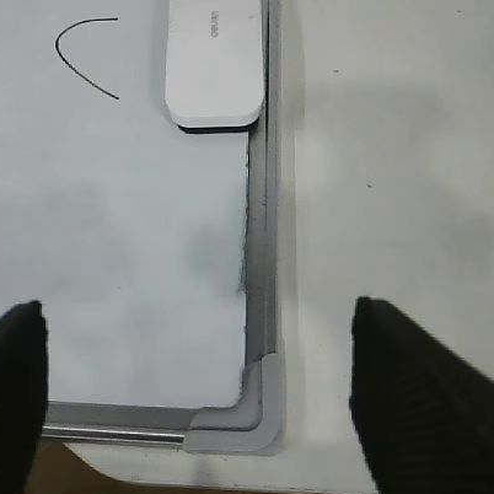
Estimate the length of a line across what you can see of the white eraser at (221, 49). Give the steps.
Physical span ≈ 6.3 cm
Endpoints: (167, 49), (262, 49)
Span in the image = 262 - 167 = 95 px
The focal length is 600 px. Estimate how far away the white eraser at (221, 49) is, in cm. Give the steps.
Depth = focal length · physical span / span in the image = 600 · 6.3 / 95 = 39.8 cm
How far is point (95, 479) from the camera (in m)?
0.307
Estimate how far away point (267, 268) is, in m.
0.347
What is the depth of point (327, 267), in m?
0.354
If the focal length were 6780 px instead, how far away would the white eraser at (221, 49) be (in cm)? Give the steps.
Depth = focal length · physical span / span in the image = 6780 · 6.3 / 95 = 449.6 cm
